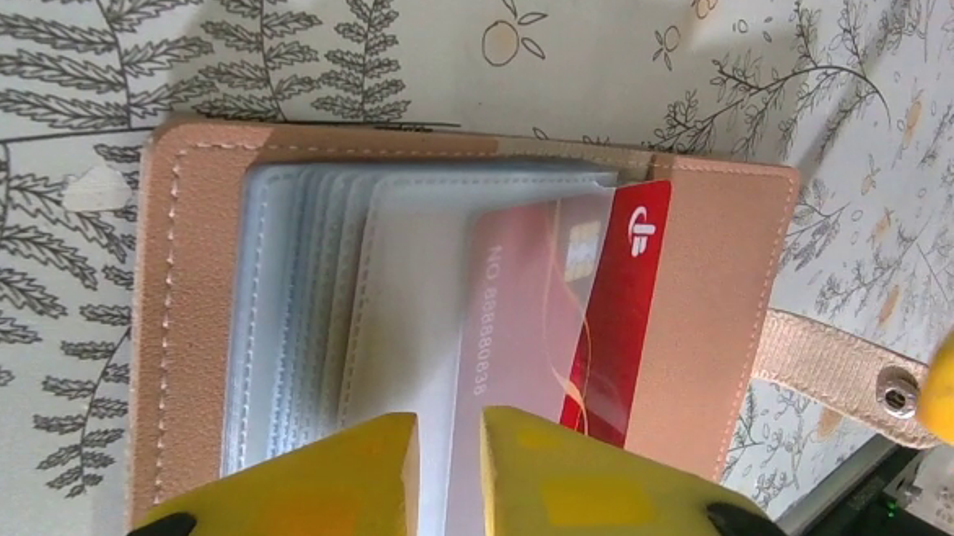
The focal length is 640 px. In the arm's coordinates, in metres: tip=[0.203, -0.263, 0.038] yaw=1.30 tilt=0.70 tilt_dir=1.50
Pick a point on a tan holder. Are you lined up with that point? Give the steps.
Tan holder: at (865, 382)
Spot straight below the gripper: (416, 413)
Gap right in the image ≈ 0.121 m
Gap up in the image ≈ -0.034 m (measured in the arm's xy plane; from this camera angle, the point appears above the landing spot)
Image right, in the arm's axes = (cos(yaw), sin(yaw)) = (cos(1.30), sin(1.30)) = (0.267, 0.964)
Image up, in the arm's axes = (-sin(yaw), cos(yaw)) = (-0.964, 0.267)
Move = gap right × image right + gap up × image up = 0.121 × (0.267, 0.964) + (-0.034) × (-0.964, 0.267) = (0.065, 0.108) m
New position = tip + move = (0.203, -0.263) + (0.065, 0.108) = (0.268, -0.155) m
Length of the move = √(0.065² + 0.108²) = 0.126 m
Lined up (within 0.02 m)? 0.126 ≥ 0.02, so no
